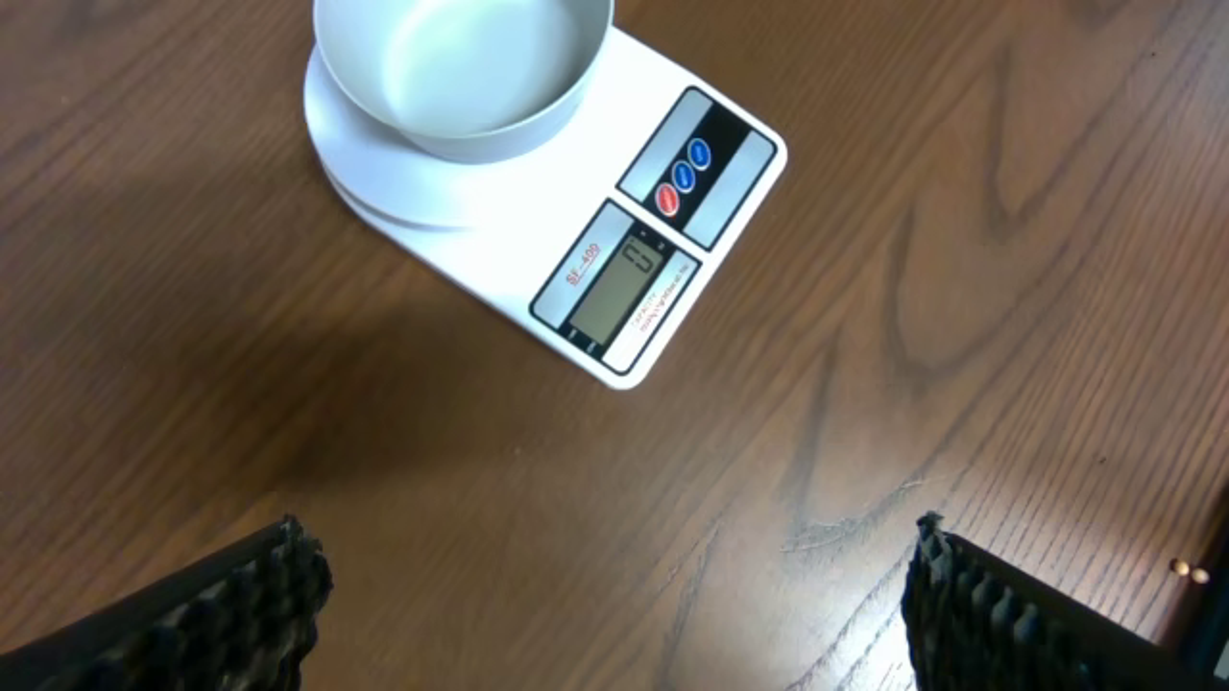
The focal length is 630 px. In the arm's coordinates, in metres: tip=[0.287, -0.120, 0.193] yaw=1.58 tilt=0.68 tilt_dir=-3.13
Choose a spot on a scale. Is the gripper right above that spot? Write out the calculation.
Scale: at (653, 229)
Spot straight below the gripper: (617, 514)
Error right in the image ≈ 0.016 m
Error up in the image ≈ 0.133 m
Image right, in the arm's axes = (cos(yaw), sin(yaw)) = (cos(1.58), sin(1.58)) = (-0.009, 1.000)
Image up, in the arm's axes = (-sin(yaw), cos(yaw)) = (-1.000, -0.009)
Move = error right * image right + error up * image up = 0.016 * (-0.009, 1.000) + 0.133 * (-1.000, -0.009) = (-0.133, 0.015) m
Goal = tip + move = (0.287, -0.120) + (-0.133, 0.015) = (0.154, -0.105) m
Distance to move = sqrt((-0.133)^2 + 0.015^2) = 0.134 m
Lined up (within 0.02 m)? 0.134 >= 0.02, so no
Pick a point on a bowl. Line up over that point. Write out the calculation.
Bowl: at (461, 70)
Spot straight below the gripper: (617, 514)
Error right in the image ≈ -0.073 m
Error up in the image ≈ 0.199 m
Image right, in the arm's axes = (cos(yaw), sin(yaw)) = (cos(1.58), sin(1.58)) = (-0.009, 1.000)
Image up, in the arm's axes = (-sin(yaw), cos(yaw)) = (-1.000, -0.009)
Move = error right * image right + error up * image up = -0.073 * (-0.009, 1.000) + 0.199 * (-1.000, -0.009) = (-0.198, -0.075) m
Goal = tip + move = (0.287, -0.120) + (-0.198, -0.075) = (0.089, -0.195) m
Distance to move = sqrt((-0.198)^2 + (-0.075)^2) = 0.212 m
Lined up to begin with (within 0.02 m)? 0.212 >= 0.02, so no
